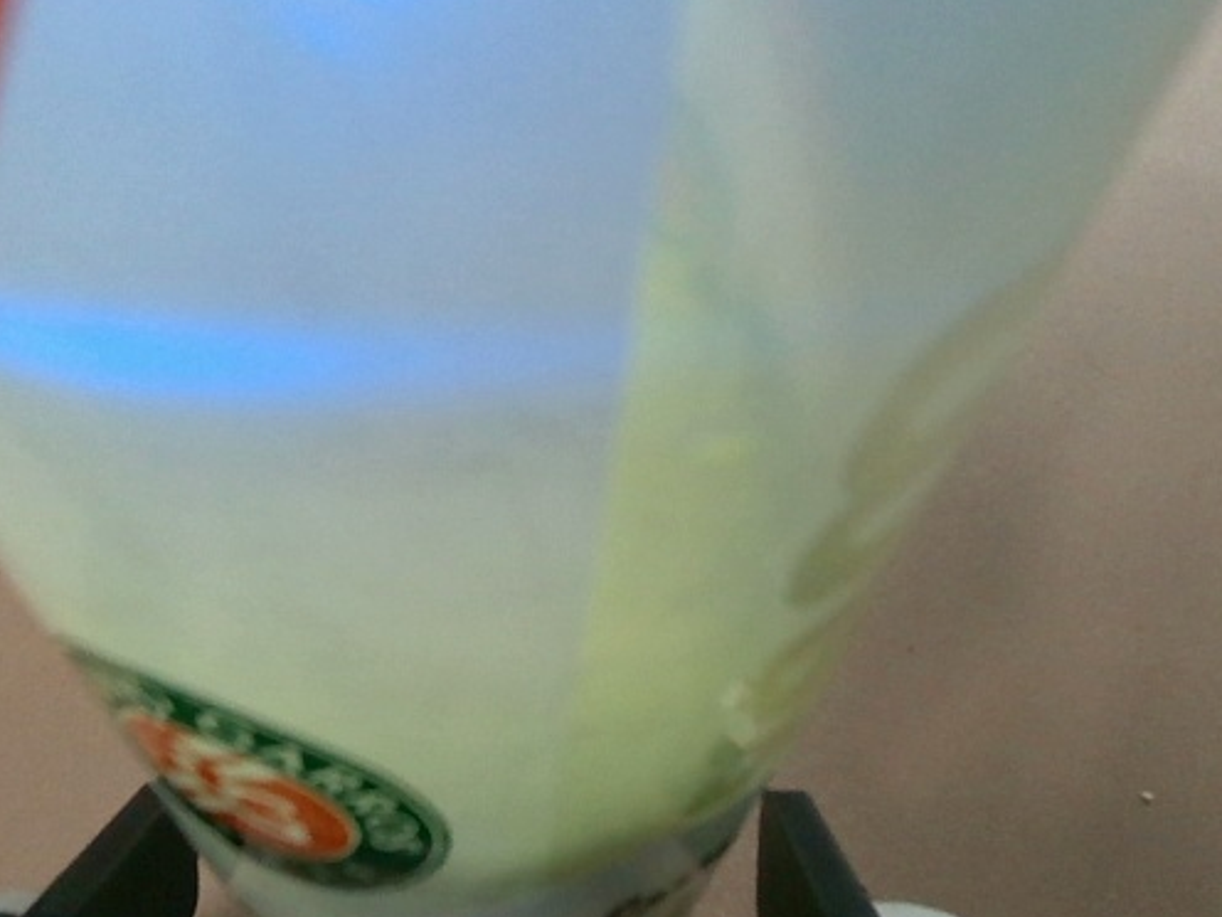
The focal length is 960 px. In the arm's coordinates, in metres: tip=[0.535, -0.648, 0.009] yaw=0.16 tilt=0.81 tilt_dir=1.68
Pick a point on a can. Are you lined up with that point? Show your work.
Can: at (484, 504)
Going straight down, the gripper lands at: (479, 850)
Offset right in the image ≈ 0.001 m
Offset up in the image ≈ -0.016 m, ignoring height (the point only appears above the landing spot because of the viewpoint)
Image right, in the arm's axes = (cos(yaw), sin(yaw)) = (cos(0.16), sin(0.16)) = (0.987, 0.159)
Image up, in the arm's axes = (-sin(yaw), cos(yaw)) = (-0.159, 0.987)
Move = offset right × image right + offset up × image up = 0.001 × (0.987, 0.159) + (-0.016) × (-0.159, 0.987) = (0.004, -0.016) m
Target = tip + move = (0.535, -0.648) + (0.004, -0.016) = (0.539, -0.664) m
Distance to move = √(0.004² + (-0.016)²) = 0.016 m
Lined up (within 0.02 m)? 0.016 < 0.02, so yes
